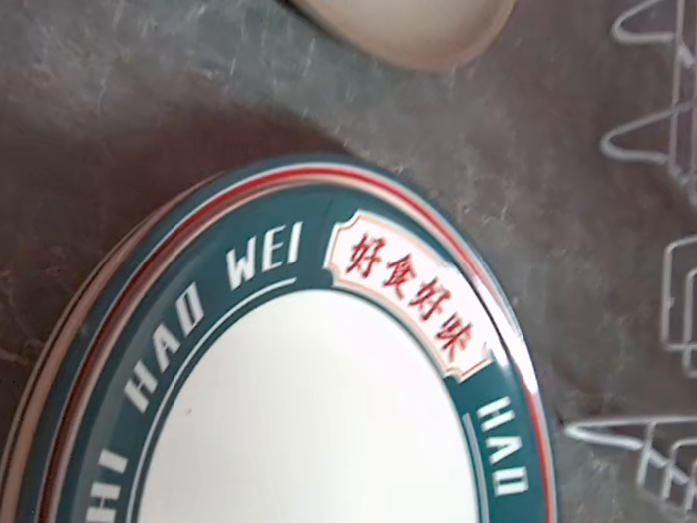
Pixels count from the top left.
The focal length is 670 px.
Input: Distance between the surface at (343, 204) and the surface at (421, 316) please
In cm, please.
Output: 5.3 centimeters
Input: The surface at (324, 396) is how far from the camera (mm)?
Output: 208 millimeters
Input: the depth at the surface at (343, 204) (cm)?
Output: 19.7 centimeters
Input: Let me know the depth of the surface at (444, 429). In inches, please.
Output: 9.5 inches
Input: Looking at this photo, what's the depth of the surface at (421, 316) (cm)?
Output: 23.1 centimeters
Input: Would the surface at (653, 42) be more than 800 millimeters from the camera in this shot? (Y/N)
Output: N
